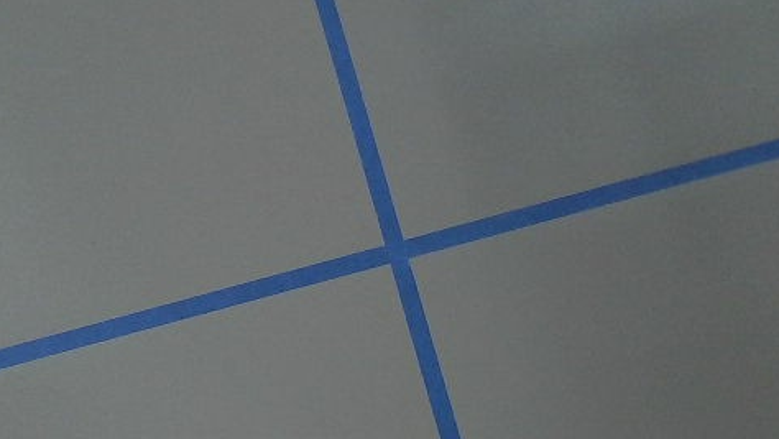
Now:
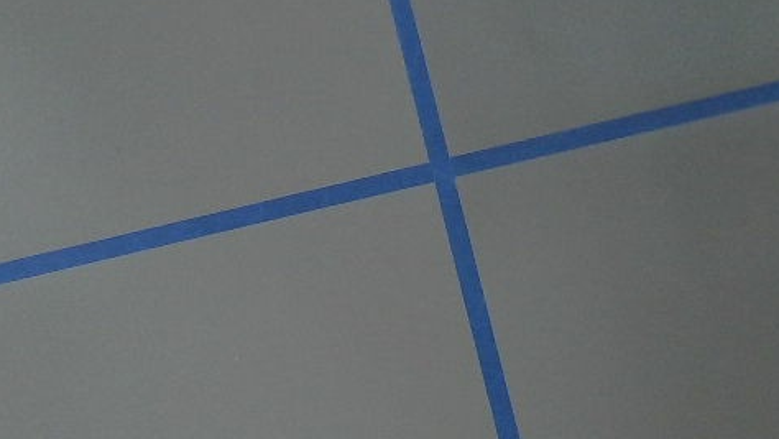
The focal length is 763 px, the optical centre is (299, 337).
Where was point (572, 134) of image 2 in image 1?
[517, 214]
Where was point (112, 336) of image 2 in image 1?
[93, 418]
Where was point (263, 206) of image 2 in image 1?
[232, 291]
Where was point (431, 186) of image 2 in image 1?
[387, 267]
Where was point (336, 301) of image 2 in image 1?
[302, 378]
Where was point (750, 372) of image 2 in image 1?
[692, 431]
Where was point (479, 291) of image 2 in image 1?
[436, 364]
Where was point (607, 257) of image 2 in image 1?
[554, 328]
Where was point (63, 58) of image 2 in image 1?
[40, 159]
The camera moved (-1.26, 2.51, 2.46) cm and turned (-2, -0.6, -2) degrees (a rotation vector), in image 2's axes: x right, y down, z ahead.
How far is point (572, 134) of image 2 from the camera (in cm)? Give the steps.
Match in image 1: (517, 214)
Lens distortion: small
Without the rotation = (517, 214) rotated by (2, 0.6, 2) degrees = (532, 194)
Disparity in y = 194 − 134 = 60 px
Pixels from centre = 194 − 337 = -143 px
Depth = (focal length × move down − pixels from centre × move ahead) / disparity = (763 × 2.51 − (-143) × 2.46) / 60 = (1915.13 − (-351.78)) / 60 = 2266.91 / 60 = 37.8 cm
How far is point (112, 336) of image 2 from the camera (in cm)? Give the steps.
Match in image 1: (93, 418)
Lens distortion: small
Without the rotation = (93, 418) rotated by (2, 0.6, 2) degrees = (100, 384)
Disparity in y = 384 − 336 = 48 px
Pixels from centre = 384 − 337 = 47 px
Depth = (focal length × move down − pixels from centre × move ahead) / disparity = (763 × 2.51 − 47 × 2.46) / 48 = (1915.13 − 115.62) / 48 = 1799.51 / 48 = 37.5 cm
